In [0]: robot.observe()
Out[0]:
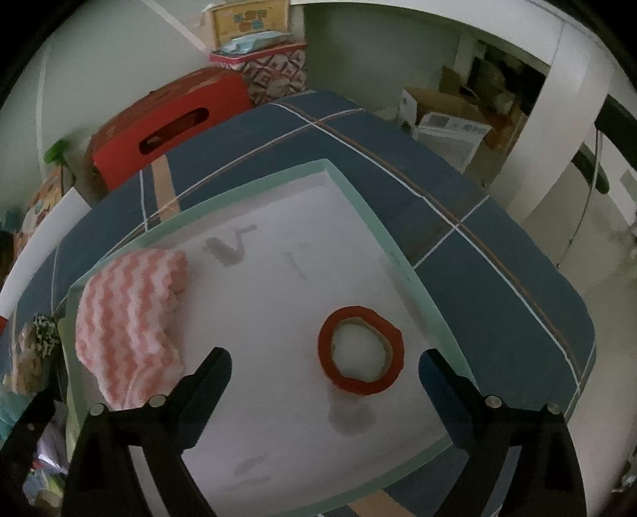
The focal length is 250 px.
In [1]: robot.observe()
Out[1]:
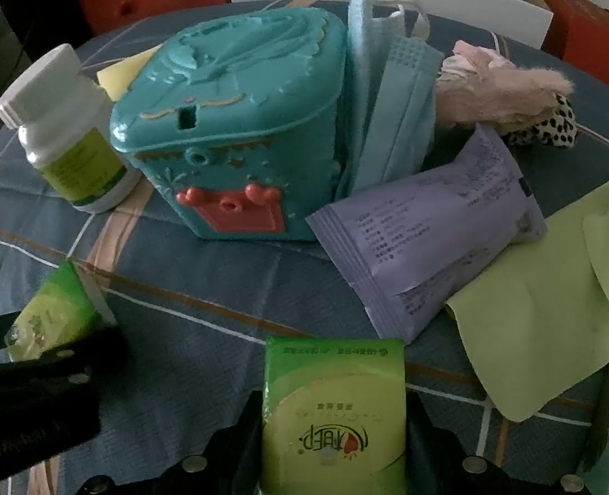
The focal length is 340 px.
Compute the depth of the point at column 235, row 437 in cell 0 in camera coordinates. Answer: 13.6 cm
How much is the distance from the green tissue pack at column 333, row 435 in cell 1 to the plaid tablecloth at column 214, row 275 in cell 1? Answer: 9.6 cm
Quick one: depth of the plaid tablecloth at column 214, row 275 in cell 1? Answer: 15.8 cm
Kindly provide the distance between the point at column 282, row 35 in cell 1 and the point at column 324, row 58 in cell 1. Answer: 2.0 cm
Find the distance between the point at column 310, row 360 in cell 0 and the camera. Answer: 16.0 cm
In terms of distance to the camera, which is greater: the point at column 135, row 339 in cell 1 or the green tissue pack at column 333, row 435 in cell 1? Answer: the point at column 135, row 339 in cell 1
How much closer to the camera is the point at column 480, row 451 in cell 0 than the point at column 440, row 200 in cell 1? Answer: 7.5 cm
